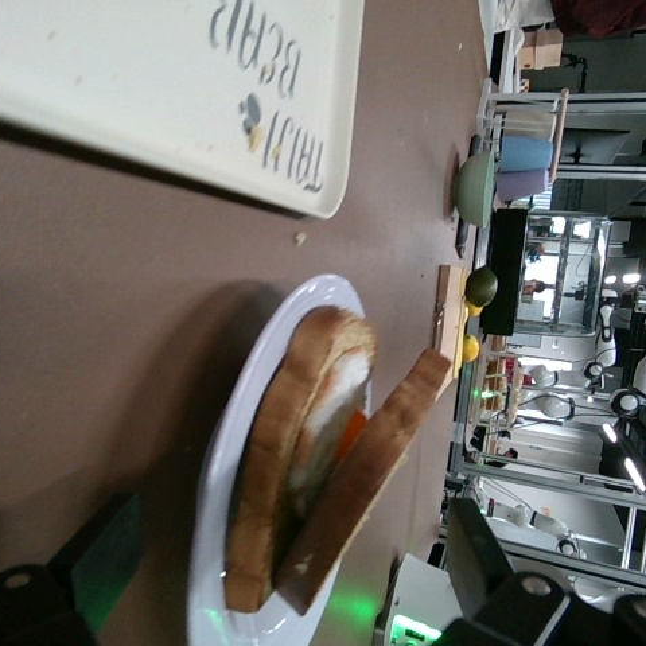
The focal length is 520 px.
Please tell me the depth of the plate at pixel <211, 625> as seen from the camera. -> Around 19.5 cm.
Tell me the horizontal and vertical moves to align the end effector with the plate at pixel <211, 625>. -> Left by 3.4 cm, then down by 5.2 cm.
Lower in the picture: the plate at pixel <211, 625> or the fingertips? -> The plate at pixel <211, 625>.
